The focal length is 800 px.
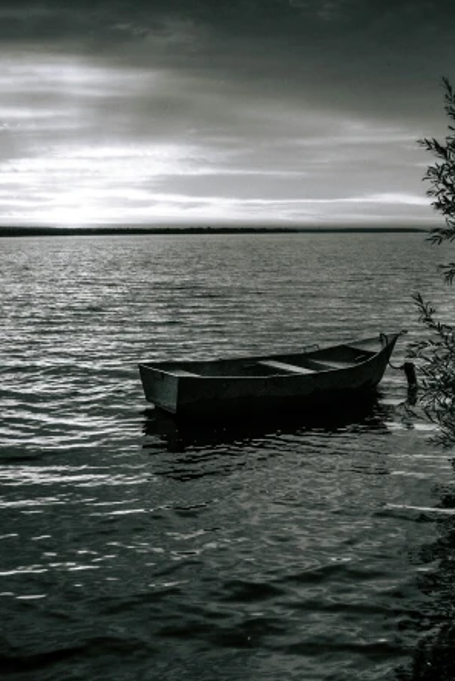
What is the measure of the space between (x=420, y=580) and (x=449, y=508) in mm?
3898

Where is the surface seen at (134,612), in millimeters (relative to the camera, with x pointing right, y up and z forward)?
(-1319, -3852, 11341)

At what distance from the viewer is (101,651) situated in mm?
10283

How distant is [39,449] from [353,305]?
1737 inches

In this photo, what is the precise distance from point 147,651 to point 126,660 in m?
0.33

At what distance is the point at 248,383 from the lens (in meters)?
22.5

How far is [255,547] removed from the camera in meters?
13.9

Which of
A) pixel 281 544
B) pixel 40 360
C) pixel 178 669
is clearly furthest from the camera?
pixel 40 360

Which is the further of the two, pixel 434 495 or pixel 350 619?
pixel 434 495

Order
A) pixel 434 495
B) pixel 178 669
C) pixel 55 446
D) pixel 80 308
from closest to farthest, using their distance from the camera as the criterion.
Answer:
pixel 178 669 < pixel 434 495 < pixel 55 446 < pixel 80 308

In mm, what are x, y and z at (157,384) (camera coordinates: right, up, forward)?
(-2013, -1271, 22842)

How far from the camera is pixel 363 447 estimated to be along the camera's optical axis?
21071 mm

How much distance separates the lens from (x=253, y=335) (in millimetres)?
43145

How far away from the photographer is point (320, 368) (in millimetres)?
25908

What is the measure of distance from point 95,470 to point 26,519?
139 inches

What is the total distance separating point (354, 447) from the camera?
21.0 meters

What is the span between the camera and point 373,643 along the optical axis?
34.3 feet

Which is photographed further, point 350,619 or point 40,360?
point 40,360

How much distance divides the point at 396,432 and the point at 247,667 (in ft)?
45.7

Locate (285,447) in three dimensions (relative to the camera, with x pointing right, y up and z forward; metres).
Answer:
(1.52, -2.81, 20.91)

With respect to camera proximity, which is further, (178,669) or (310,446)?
(310,446)

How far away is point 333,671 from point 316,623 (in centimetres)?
127

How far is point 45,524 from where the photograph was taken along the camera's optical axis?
49.3 ft
